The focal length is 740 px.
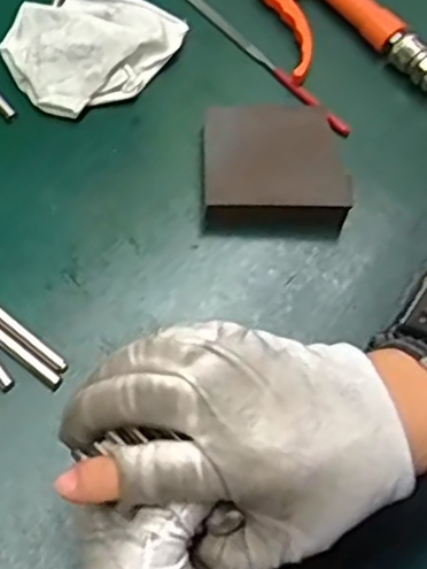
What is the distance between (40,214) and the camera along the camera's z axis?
0.430m

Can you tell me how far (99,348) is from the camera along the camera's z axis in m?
0.408

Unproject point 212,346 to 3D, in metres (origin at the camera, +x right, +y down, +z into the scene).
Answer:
(-0.001, 0.025, 0.322)

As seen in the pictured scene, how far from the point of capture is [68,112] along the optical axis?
0.454m

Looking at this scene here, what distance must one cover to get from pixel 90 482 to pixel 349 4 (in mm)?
360

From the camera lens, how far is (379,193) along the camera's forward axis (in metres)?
0.472

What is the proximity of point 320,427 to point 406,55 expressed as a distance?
0.905 feet

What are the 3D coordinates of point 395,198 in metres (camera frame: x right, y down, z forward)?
(0.110, -0.054, 0.470)

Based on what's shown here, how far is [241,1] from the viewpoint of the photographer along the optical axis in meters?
0.515

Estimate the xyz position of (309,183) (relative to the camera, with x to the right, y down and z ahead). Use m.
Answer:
(0.054, -0.059, 0.433)

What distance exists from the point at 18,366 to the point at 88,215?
97 mm

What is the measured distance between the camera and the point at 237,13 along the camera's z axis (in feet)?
1.668

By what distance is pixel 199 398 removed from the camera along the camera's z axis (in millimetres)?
301

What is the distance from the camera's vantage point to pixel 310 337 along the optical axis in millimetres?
424

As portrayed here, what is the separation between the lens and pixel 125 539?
0.994ft
